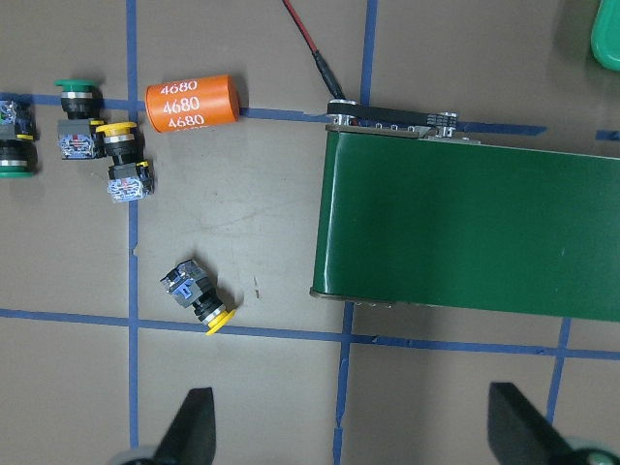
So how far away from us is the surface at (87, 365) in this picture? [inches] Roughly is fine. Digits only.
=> 20
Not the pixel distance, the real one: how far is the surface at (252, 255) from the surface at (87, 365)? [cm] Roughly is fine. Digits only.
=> 24
